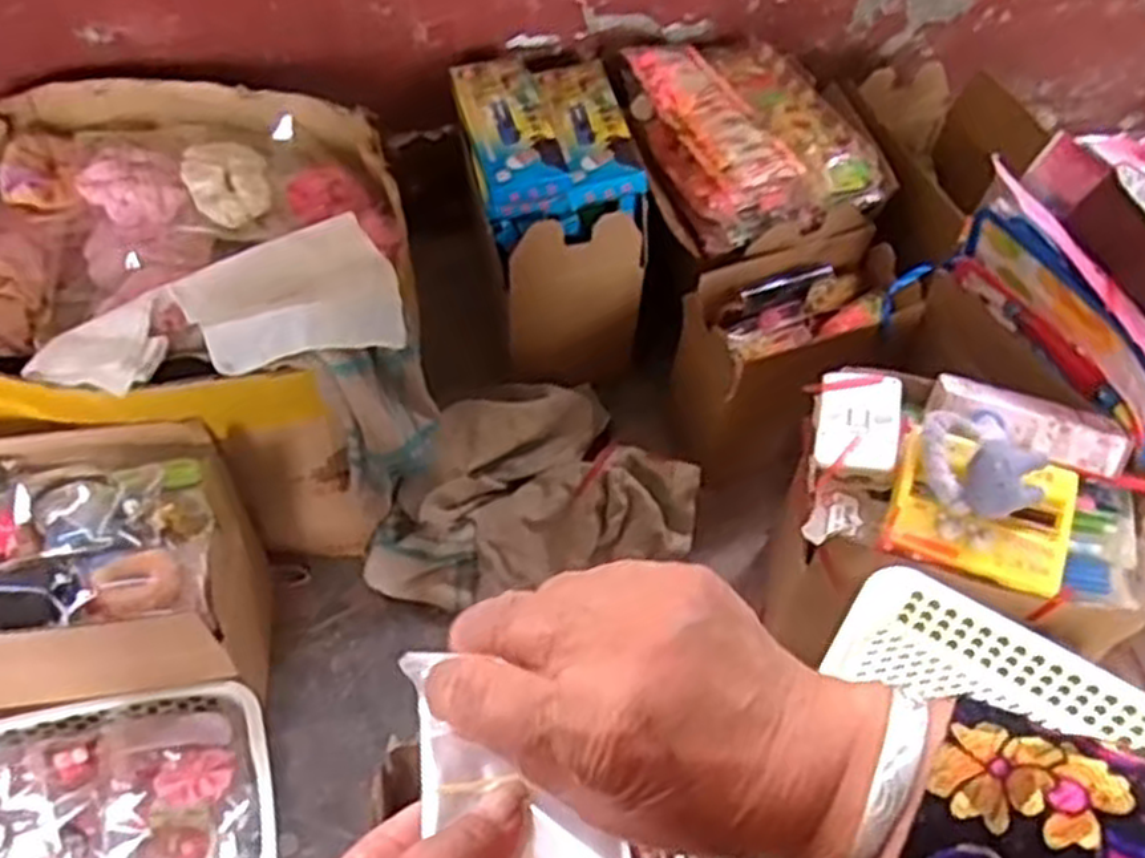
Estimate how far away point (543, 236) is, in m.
0.889
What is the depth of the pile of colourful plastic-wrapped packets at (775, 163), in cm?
96.8
